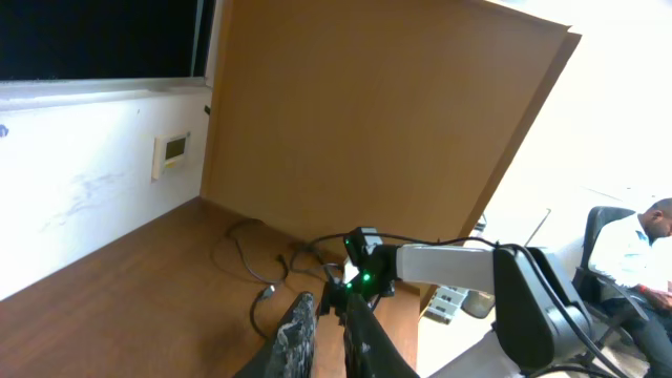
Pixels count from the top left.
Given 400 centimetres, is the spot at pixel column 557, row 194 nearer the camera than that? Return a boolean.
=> true
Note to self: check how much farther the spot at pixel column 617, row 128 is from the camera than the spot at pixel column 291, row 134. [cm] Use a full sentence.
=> Relative to the spot at pixel column 291, row 134, the spot at pixel column 617, row 128 is further back by 120.6 centimetres.
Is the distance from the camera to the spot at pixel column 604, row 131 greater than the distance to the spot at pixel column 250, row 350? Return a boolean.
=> true
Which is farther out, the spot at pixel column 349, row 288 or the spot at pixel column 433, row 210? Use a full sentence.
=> Between the spot at pixel column 349, row 288 and the spot at pixel column 433, row 210, the greater distance from the camera belongs to the spot at pixel column 433, row 210.
